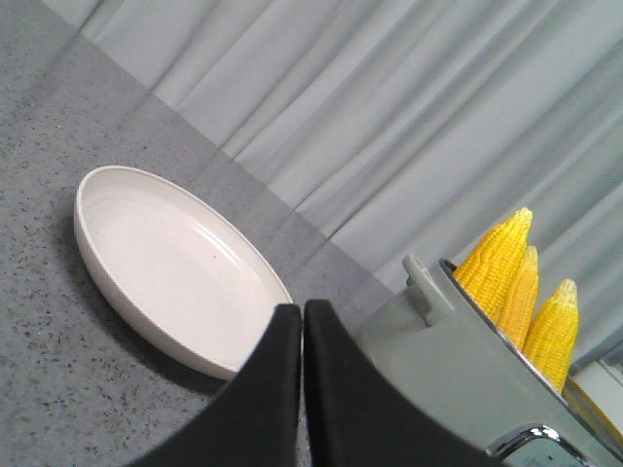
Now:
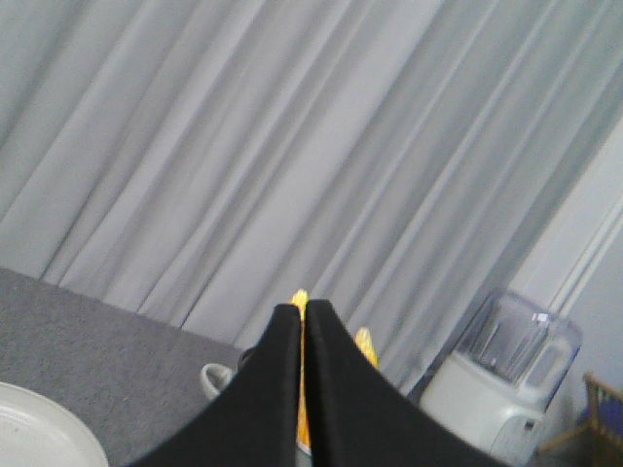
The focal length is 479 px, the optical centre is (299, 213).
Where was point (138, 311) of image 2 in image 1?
[296, 209]
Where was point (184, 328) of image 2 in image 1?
[333, 240]
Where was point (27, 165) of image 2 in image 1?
[239, 29]
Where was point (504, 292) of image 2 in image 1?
out of view
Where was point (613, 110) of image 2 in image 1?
out of view
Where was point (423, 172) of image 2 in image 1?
out of view
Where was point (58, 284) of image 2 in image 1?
[234, 158]
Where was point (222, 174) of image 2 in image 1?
[418, 89]
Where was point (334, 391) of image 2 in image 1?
on the gripper
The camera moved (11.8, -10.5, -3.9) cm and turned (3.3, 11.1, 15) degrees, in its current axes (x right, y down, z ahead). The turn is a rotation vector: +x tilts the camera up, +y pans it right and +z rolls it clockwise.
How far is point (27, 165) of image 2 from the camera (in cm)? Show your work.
In image 1: (239, 29)
Lens distortion: small
Without the rotation = (239, 29) rotated by (-3.3, -11.1, -15) degrees = (100, 86)
Shift in y = 86 − 165 = -79 px
Pixels from centre = 86 − 213 = -127 px
Depth = (focal length × move down − pixels from centre × move ahead) ÷ shift = (479 × (-10.5) − (-127) × (-3.9)) ÷ (-79) = (-5029.5 − 495.3) ÷ (-79) = -5524.8 ÷ (-79) = 69.9 cm
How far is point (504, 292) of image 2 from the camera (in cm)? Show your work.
In image 1: out of view, so can't triangulate
Depth by eye ≈ 108.5 cm
